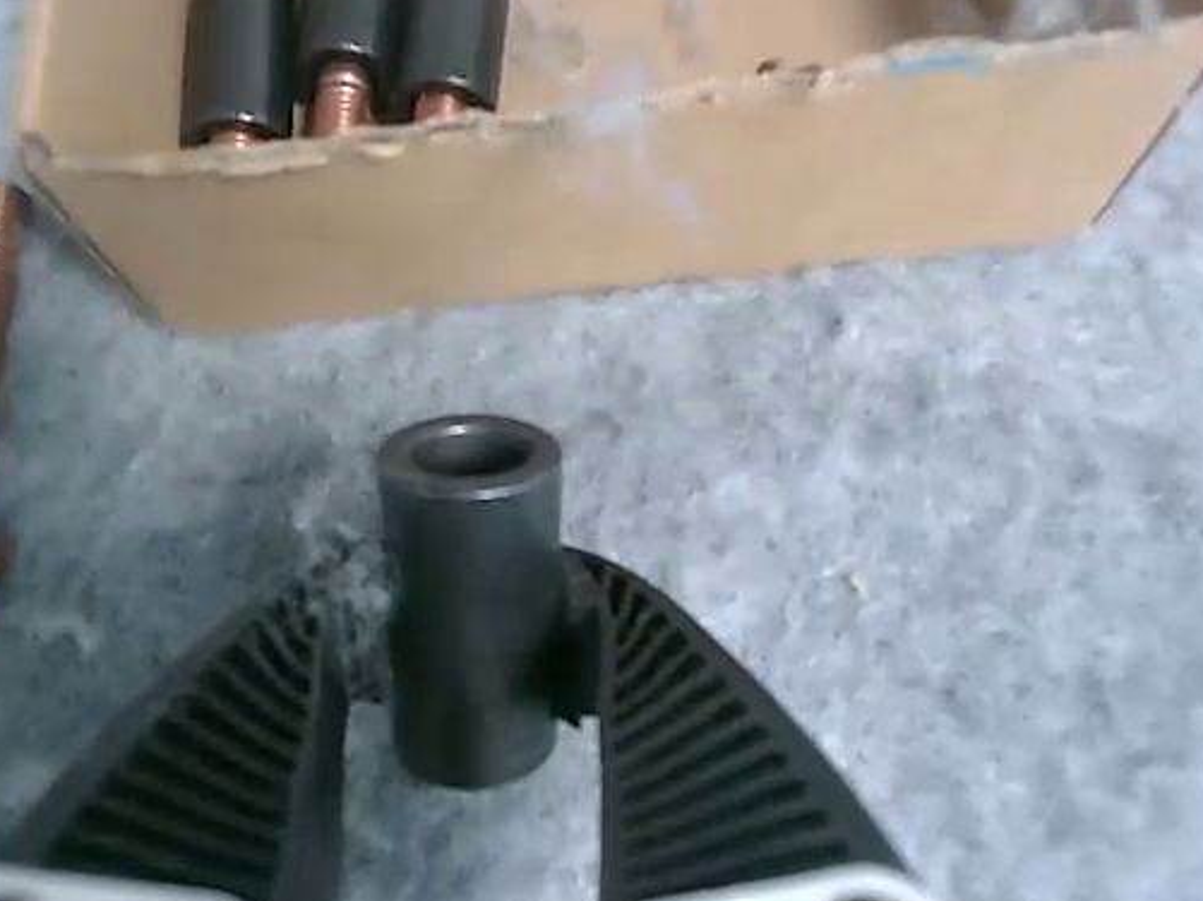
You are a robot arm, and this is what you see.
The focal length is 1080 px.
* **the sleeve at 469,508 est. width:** 0.02 metres
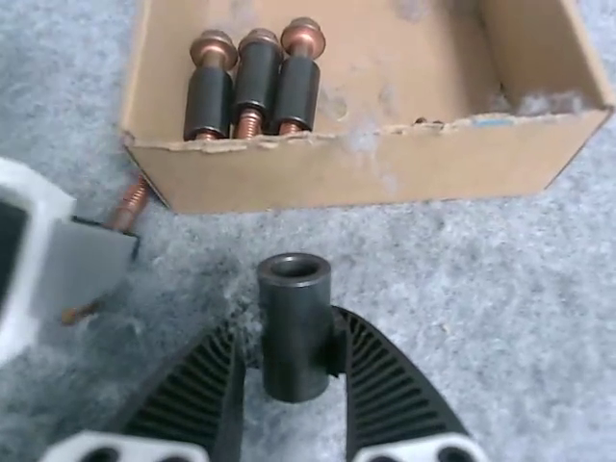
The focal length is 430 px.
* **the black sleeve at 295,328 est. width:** 0.02 metres
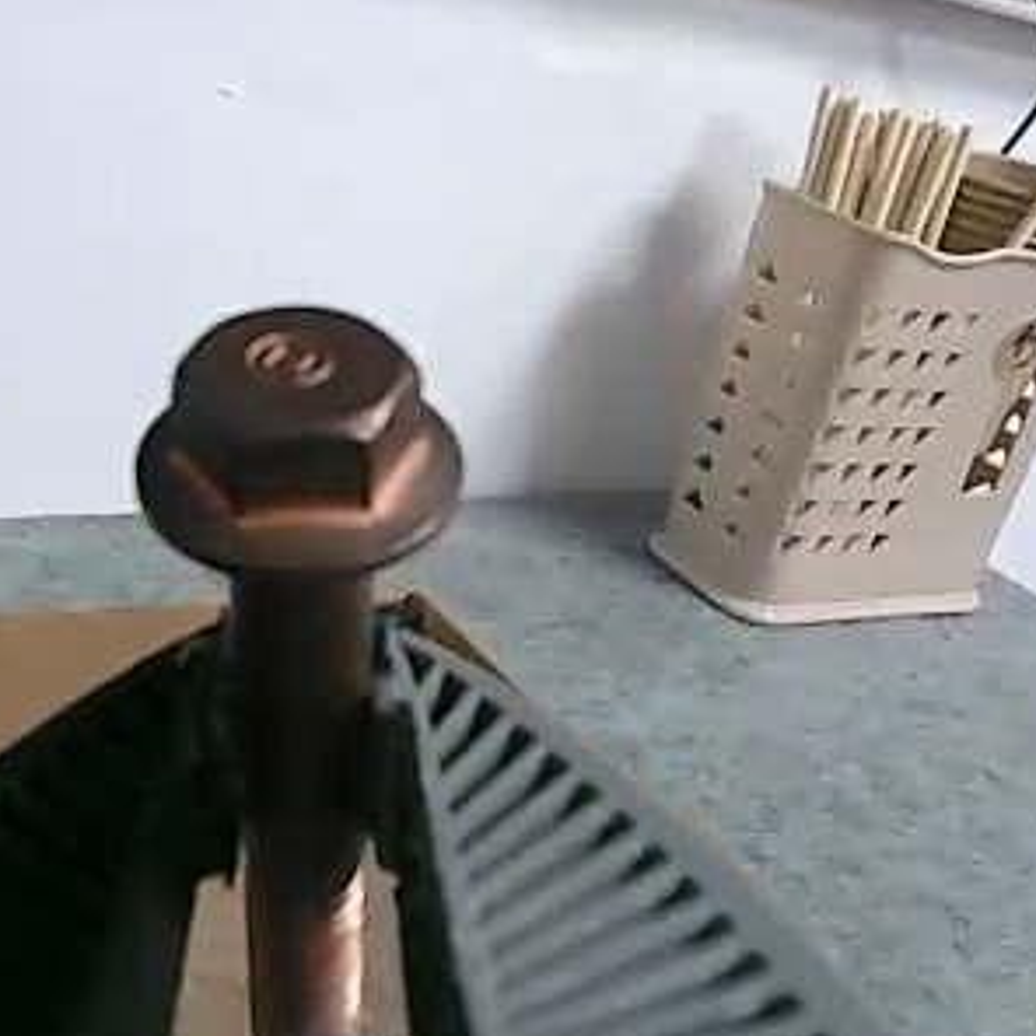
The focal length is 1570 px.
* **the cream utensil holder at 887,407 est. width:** 0.14 metres
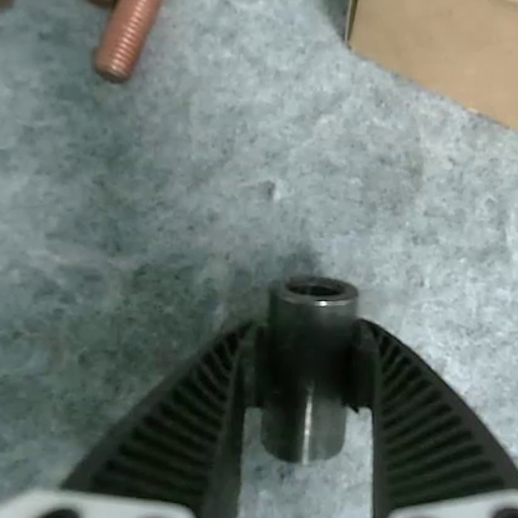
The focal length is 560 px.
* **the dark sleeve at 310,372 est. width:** 0.02 metres
